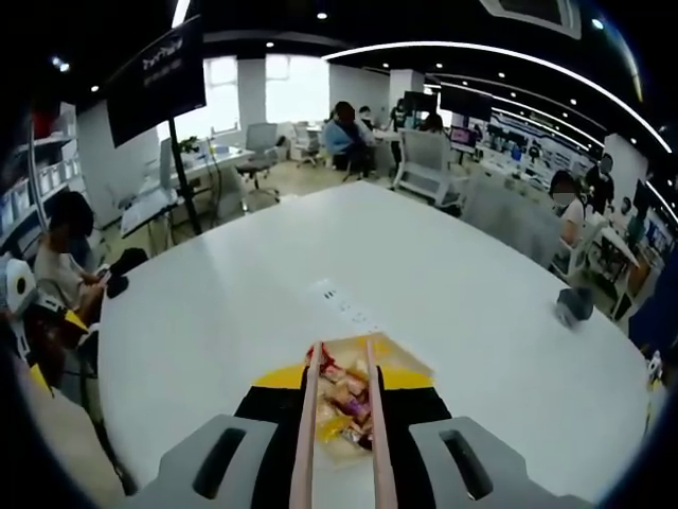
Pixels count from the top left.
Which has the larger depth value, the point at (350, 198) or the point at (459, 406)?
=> the point at (350, 198)
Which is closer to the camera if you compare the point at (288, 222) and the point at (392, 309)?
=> the point at (392, 309)
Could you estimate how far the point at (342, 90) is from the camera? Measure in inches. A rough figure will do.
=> 172 inches
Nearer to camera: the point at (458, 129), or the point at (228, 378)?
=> the point at (228, 378)
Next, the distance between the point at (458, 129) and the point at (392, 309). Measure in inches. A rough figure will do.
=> 102 inches
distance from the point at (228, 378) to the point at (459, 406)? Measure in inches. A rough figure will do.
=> 15 inches
